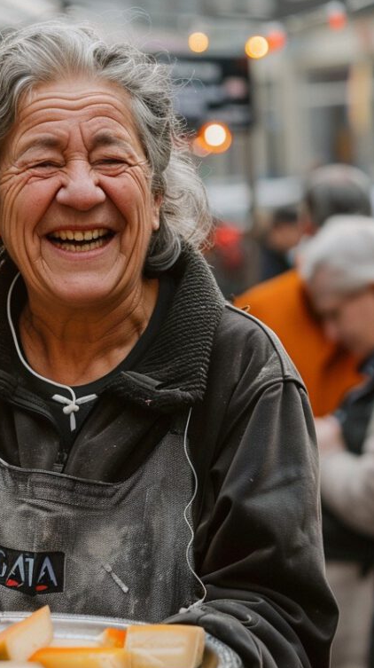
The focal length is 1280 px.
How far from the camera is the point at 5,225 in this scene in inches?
76.1

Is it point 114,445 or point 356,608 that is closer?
point 114,445

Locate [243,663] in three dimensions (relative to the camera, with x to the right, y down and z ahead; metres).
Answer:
(0.07, 0.40, 1.58)

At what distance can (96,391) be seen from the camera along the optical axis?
1874 millimetres

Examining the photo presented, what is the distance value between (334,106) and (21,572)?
84.9ft

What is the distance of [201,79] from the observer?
21.4 feet

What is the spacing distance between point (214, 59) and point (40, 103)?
485 cm

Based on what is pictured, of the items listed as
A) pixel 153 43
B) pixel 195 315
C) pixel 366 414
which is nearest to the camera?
pixel 195 315

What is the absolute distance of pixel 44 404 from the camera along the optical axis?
187cm

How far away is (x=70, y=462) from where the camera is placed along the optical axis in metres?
1.81

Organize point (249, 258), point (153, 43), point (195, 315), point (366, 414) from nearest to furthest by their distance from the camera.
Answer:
1. point (195, 315)
2. point (366, 414)
3. point (153, 43)
4. point (249, 258)

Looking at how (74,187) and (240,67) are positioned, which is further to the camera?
(240,67)

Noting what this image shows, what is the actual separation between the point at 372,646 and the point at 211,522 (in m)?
1.72

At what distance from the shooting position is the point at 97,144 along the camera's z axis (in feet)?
6.11

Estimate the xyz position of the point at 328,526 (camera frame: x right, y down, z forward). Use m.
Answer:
(0.45, 0.61, 4.09)

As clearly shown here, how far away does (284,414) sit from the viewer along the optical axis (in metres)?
1.79

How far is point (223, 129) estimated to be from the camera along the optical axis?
22.0ft

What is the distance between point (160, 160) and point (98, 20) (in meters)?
0.33

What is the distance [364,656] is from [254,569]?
99.6 inches

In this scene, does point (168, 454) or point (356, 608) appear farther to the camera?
point (356, 608)

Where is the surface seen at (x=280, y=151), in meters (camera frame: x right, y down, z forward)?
(2.02, -3.94, 27.75)

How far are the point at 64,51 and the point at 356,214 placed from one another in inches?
139

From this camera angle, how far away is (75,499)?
1.78 meters
